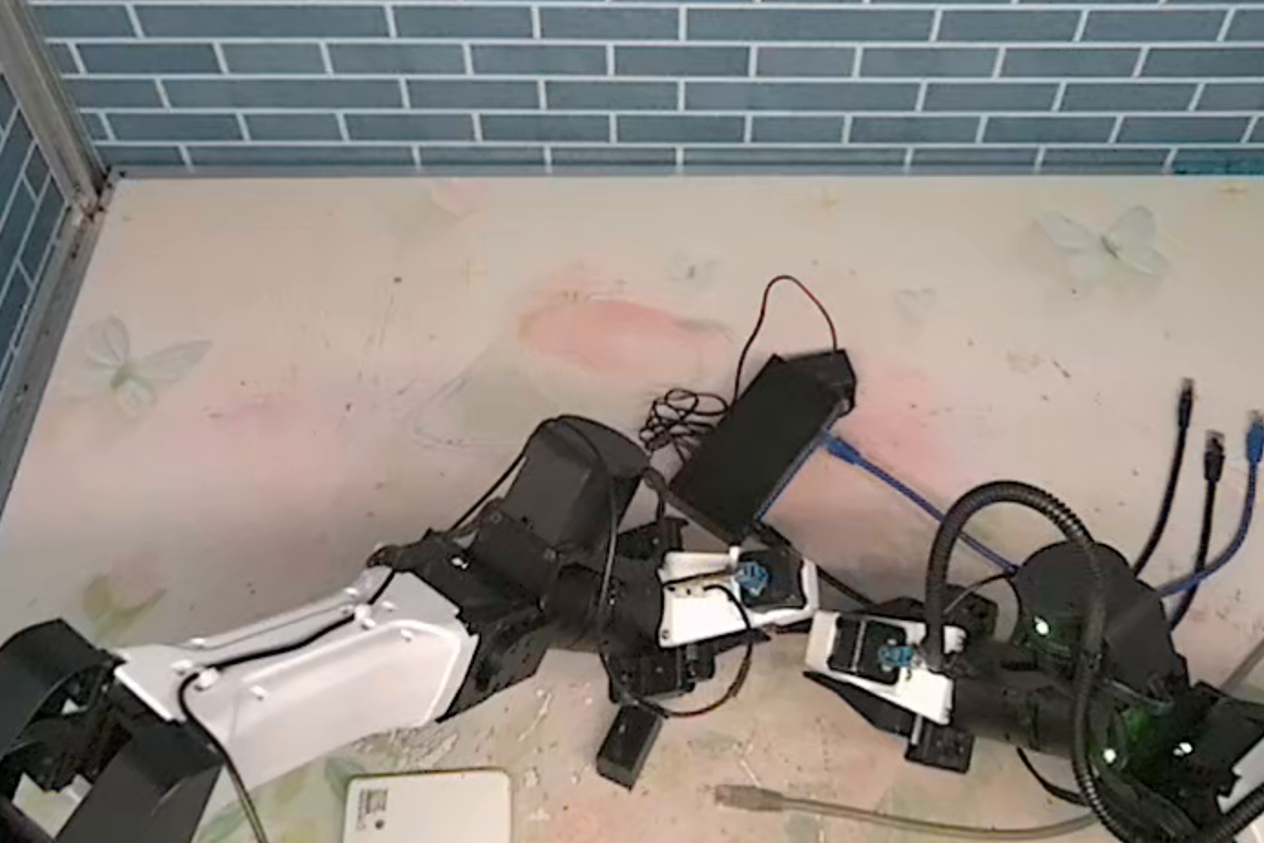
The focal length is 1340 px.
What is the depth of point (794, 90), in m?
1.21
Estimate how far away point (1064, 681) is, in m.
0.69
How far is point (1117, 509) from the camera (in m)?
1.02
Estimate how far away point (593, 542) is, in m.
0.72
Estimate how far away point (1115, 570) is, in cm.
68.2
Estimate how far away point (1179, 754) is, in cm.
66.3
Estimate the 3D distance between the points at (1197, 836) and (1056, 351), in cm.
53.4
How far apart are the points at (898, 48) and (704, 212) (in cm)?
22.6
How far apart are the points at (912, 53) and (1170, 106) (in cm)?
25.6
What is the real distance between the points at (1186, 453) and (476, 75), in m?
0.68
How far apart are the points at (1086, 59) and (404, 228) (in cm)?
62.7
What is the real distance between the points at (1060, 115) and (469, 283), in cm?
56.0
